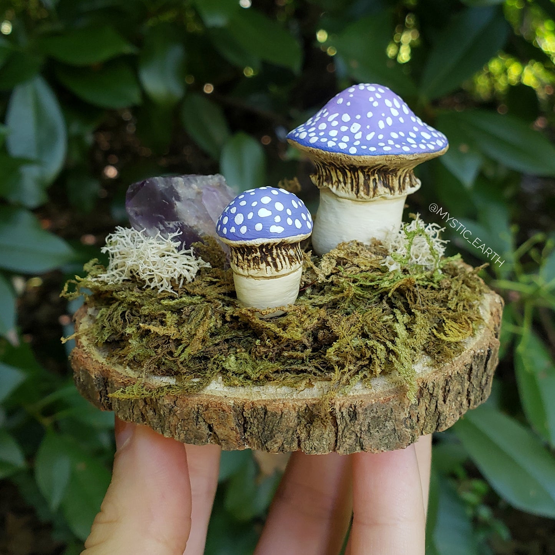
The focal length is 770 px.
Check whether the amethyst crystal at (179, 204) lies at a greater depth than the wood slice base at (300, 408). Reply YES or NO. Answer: YES
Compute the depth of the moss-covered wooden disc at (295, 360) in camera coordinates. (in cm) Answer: 17.3
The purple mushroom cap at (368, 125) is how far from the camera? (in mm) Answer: 184
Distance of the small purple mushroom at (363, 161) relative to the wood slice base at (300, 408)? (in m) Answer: 0.059
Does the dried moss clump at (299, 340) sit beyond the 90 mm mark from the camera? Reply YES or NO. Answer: YES
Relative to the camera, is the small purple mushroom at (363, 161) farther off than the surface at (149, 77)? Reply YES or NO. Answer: NO
